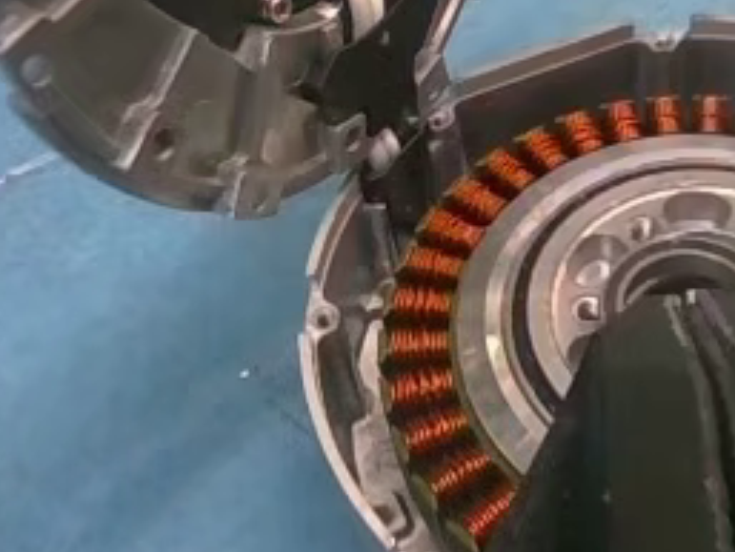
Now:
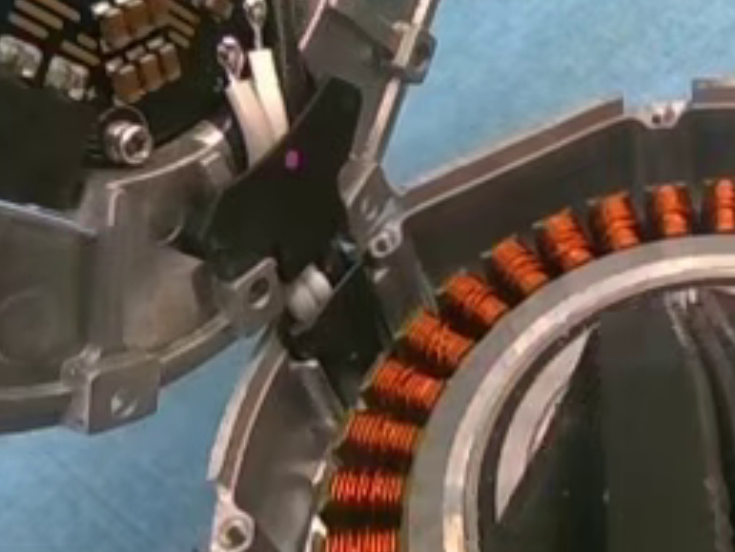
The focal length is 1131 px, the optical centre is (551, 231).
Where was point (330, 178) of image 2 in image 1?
[407, 60]
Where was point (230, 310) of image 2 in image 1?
[330, 149]
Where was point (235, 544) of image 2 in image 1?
[324, 327]
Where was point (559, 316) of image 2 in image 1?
[576, 186]
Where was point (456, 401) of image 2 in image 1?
[493, 243]
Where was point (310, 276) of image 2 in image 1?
[386, 135]
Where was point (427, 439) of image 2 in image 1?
[470, 268]
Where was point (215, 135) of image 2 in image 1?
[332, 12]
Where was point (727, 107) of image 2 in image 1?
[717, 38]
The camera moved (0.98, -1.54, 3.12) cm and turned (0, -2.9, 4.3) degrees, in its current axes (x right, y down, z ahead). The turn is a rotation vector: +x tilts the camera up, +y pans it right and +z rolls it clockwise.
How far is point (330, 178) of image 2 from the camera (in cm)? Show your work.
In image 1: (407, 60)
Lens distortion: small
With the camera's turn undone = (407, 60) rotated by (0, 2.9, -4.3) degrees = (452, 70)
Parallax in x = 452 - 330 = 122 px
Pixels from centre = 452 - 551 = -99 px
Depth = (focal length * move right - pixels from centre * move ahead) / parallax = (1131 * 0.98 - (-99) * 3.12) / 122 = (1108.38 - (-308.88)) / 122 = 1417.26 / 122 = 11.6 cm
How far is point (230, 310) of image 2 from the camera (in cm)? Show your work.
In image 1: (330, 149)
Lens distortion: small
With the camera's turn undone = (330, 149) rotated by (0, 2.9, -4.3) degrees = (383, 164)
Parallax in x = 383 - 230 = 153 px
Pixels from centre = 383 - 551 = -168 px
Depth = (focal length * move right - pixels from centre * move ahead) / parallax = (1131 * 0.98 - (-168) * 3.12) / 153 = (1108.38 - (-524.16)) / 153 = 1632.54 / 153 = 10.7 cm
